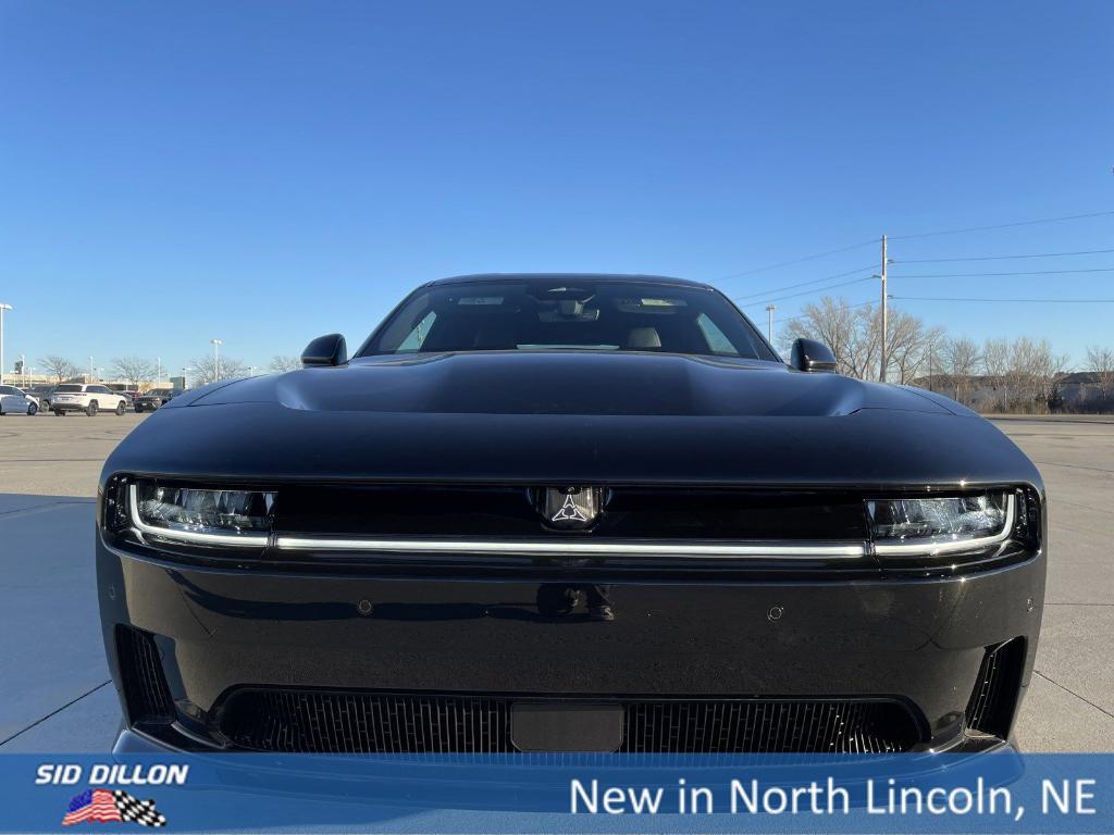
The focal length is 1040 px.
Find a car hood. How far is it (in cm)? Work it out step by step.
Position in the image: (569, 425)
Edge pixels: (141, 425), (1030, 465)
Apparent span = √((1030 − 141)² + (465 − 425)²) = 890 px
Physical span ≈ 189.3 cm
Distance = focal length × physical span ÷ apparent span = 1040 × 189.3 ÷ 890 = 221.2 cm
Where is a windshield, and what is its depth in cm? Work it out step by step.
Position in the image: (567, 320)
Edge pixels: (383, 323), (751, 326)
Apparent span = √((751 − 383)² + (326 − 323)²) = 368 px
Physical span ≈ 136.3 cm
Distance = focal length × physical span ÷ apparent span = 1040 × 136.3 ÷ 368 = 385.2 cm
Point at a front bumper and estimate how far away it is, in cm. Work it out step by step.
Position in the image: (571, 650)
Edge pixels: (103, 631), (1032, 644)
Apparent span = √((1032 − 103)² + (644 − 631)²) = 929 px
Physical span ≈ 180.0 cm
Distance = focal length × physical span ÷ apparent span = 1040 × 180.0 ÷ 929 = 201.5 cm
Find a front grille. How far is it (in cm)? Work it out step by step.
Position in the image: (494, 723)
Edge pixels: (221, 723), (917, 728)
Apparent span = √((917 − 221)² + (728 − 723)²) = 696 px
Physical span ≈ 138.6 cm
Distance = focal length × physical span ÷ apparent span = 1040 × 138.6 ÷ 696 = 207.1 cm
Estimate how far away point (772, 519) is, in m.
2.035
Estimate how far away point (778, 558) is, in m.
2.020
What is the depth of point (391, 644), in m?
2.009
